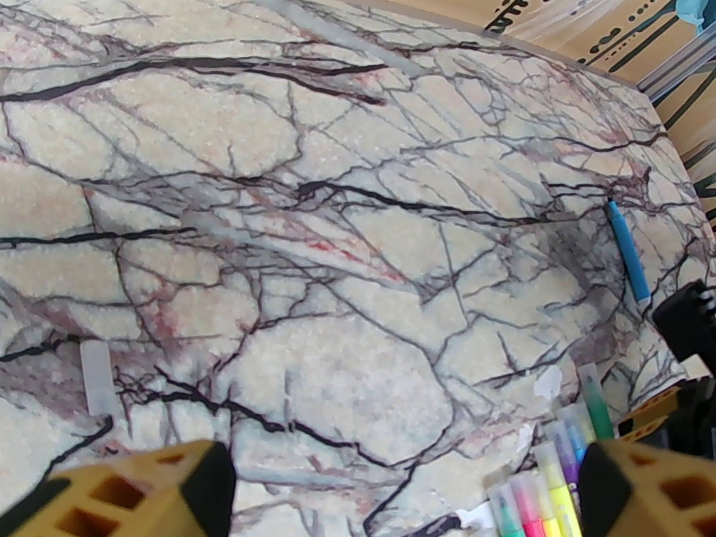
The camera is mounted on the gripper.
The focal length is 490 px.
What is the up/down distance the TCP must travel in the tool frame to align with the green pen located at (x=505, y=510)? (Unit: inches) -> down: 7.8
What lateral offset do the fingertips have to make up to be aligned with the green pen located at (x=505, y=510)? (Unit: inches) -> right: 2.8
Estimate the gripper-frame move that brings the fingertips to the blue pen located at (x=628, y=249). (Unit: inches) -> right: 9.8, down: 6.0 and forward: 13.3
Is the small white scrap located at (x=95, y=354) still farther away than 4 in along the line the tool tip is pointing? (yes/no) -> no
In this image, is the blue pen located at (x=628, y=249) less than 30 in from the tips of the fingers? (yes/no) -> yes
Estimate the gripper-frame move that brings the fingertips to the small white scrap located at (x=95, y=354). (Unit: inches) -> left: 5.5, down: 2.3 and forward: 3.4
